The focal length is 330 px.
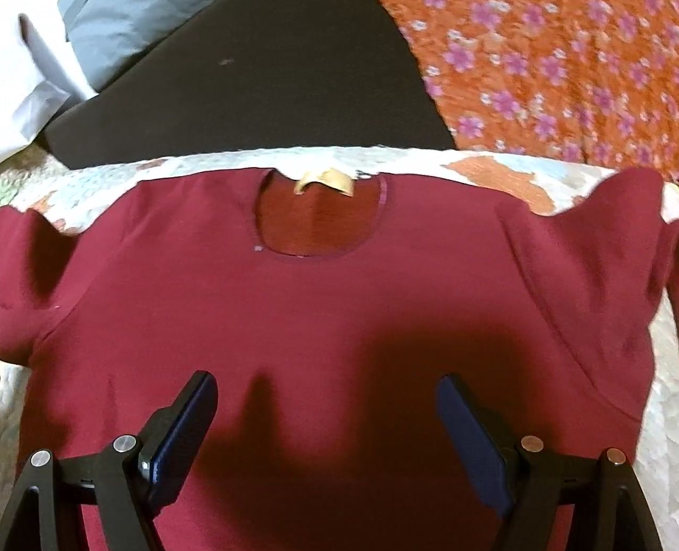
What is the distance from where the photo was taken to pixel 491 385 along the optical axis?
0.443 ft

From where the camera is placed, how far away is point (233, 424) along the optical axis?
0.131 meters

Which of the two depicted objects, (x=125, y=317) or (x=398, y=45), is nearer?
(x=125, y=317)

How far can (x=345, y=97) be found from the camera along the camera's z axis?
0.318 m

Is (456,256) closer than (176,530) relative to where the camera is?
No

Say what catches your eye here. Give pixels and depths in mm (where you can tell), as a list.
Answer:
- black cushion (255,90): 319 mm
- dark red short-sleeved shirt (329,316): 169 mm
- orange flowered cloth (572,47)

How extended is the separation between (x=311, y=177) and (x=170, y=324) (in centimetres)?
14.7

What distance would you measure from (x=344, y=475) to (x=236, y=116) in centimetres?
37.5

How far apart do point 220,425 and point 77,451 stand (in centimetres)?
9.4

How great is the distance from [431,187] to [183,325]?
194 mm

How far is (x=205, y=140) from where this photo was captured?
363 millimetres

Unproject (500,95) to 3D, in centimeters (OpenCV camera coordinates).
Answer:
(18.1, -20.1, 29.1)

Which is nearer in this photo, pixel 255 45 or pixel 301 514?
pixel 301 514

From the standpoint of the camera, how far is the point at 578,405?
11.6 centimetres

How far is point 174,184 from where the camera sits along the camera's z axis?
242 millimetres

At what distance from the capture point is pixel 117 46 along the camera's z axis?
28.4 centimetres

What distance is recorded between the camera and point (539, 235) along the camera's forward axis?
180 mm

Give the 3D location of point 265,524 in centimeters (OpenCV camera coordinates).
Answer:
(-2.8, 9.9, 10.0)
